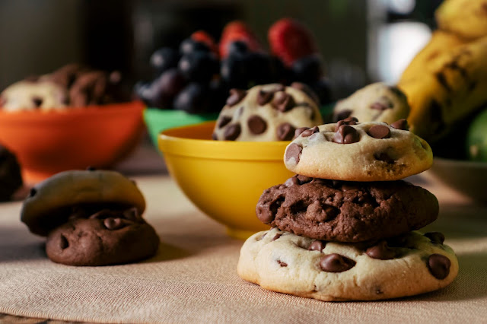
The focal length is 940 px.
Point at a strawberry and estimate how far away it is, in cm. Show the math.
Location: (291, 40)
Endpoints: (268, 29), (314, 52)
Size in the image = sqrt((314 - 268)**2 + (52 - 29)**2) = 51 px
Real size ~ 3.0 cm
Distance from the camera = focal length * real size / size in the image = 940 * 3.0 / 51 = 55.3 cm
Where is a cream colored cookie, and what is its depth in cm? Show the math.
Location: (347, 266)
Endpoints: (239, 263), (456, 269)
Size in the image = sqrt((456 - 239)**2 + (269 - 263)**2) = 217 px
Real size ~ 7.6 cm
Distance from the camera = focal length * real size / size in the image = 940 * 7.6 / 217 = 32.9 cm
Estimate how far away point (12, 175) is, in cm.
49.9
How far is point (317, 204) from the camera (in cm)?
33.0
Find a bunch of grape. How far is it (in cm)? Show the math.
Location: (232, 67)
Endpoints: (136, 85), (316, 52)
Size in the image = sqrt((316 - 136)**2 + (85 - 52)**2) = 183 px
Real size ~ 9.9 cm
Distance from the camera = focal length * real size / size in the image = 940 * 9.9 / 183 = 50.9 cm
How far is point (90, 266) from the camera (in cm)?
36.7
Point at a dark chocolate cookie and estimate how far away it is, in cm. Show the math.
Location: (347, 209)
Endpoints: (256, 208), (437, 211)
Size in the image = sqrt((437 - 256)**2 + (211 - 208)**2) = 181 px
Real size ~ 6.4 cm
Distance from the camera = focal length * real size / size in the image = 940 * 6.4 / 181 = 33.2 cm
